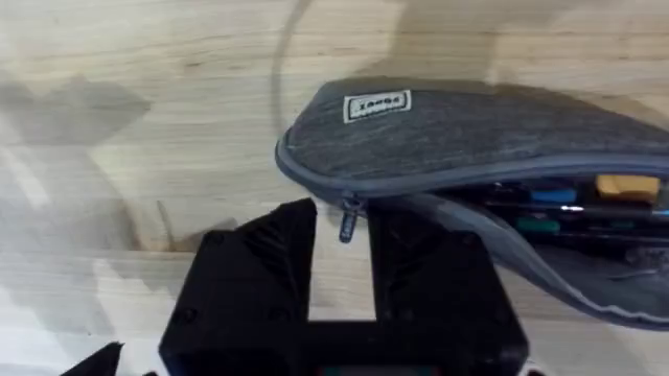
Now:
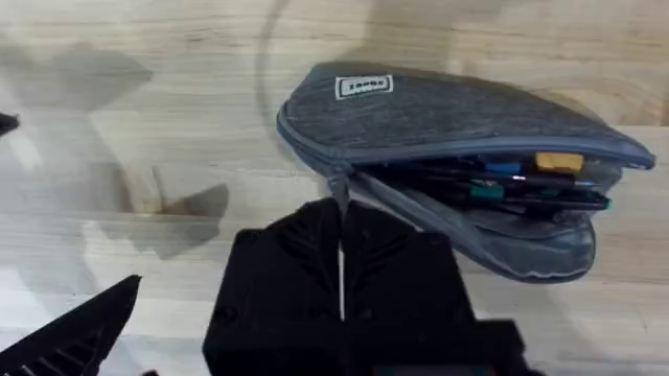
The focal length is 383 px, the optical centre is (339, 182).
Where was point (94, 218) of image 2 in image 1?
[104, 257]
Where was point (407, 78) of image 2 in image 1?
[428, 93]
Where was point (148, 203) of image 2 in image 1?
[156, 240]
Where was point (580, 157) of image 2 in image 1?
[656, 180]
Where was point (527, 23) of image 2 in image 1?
[579, 19]
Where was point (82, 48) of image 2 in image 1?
[77, 81]
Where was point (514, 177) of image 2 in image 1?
[567, 207]
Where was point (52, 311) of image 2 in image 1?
[69, 352]
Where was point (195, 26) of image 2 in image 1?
[192, 50]
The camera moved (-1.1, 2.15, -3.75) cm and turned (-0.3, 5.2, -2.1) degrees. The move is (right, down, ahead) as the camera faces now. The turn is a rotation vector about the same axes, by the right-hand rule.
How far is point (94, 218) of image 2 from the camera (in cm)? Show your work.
In image 1: (104, 257)
Lens distortion: small
Without the rotation = (104, 257) rotated by (0.3, -5.2, 2.1) degrees = (51, 250)
Disparity in x = 51 - 94 = -43 px
Pixels from centre = 51 - 339 = -288 px
Depth = (focal length * move right - pixels from centre * move ahead) / disparity = (383 * (-1.1) - (-288) * (-3.75)) / (-43) = (-421.3 - 1080) / (-43) = -1501.3 / (-43) = 34.9 cm
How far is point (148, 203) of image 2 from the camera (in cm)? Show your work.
In image 1: (156, 240)
Lens distortion: small
Without the rotation = (156, 240) rotated by (0.3, -5.2, 2.1) degrees = (109, 233)
Disparity in x = 109 - 148 = -39 px
Pixels from centre = 109 - 339 = -230 px
Depth = (focal length * move right - pixels from centre * move ahead) / disparity = (383 * (-1.1) - (-230) * (-3.75)) / (-39) = (-421.3 - 862.5) / (-39) = -1283.8 / (-39) = 32.9 cm
